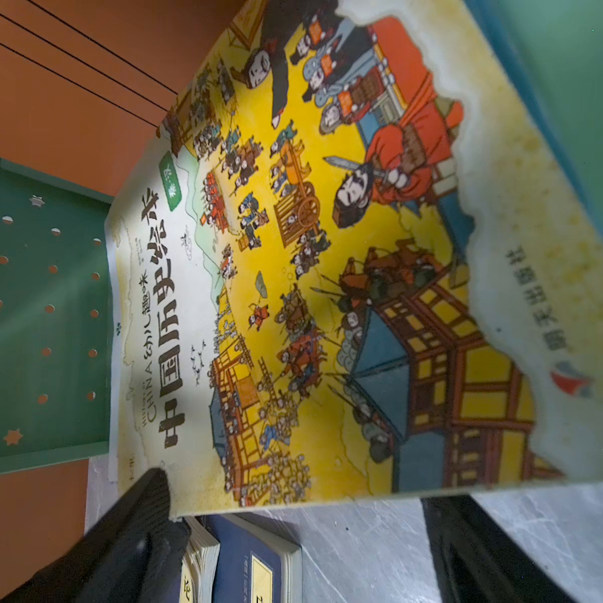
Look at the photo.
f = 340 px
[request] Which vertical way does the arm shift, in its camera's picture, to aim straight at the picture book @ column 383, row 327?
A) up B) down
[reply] A) up
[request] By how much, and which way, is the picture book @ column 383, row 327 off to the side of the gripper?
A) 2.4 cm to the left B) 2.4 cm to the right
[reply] B) 2.4 cm to the right
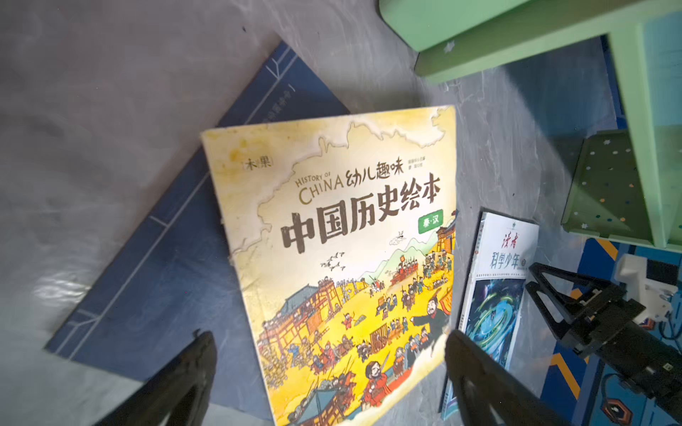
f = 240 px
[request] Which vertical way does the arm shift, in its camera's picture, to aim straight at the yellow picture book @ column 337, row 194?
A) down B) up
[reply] B) up
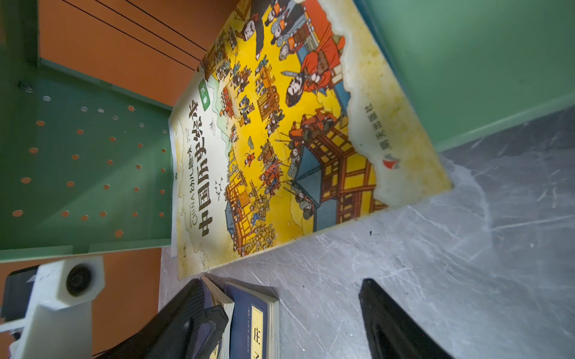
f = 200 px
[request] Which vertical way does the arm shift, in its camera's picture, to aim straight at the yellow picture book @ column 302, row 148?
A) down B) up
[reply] B) up
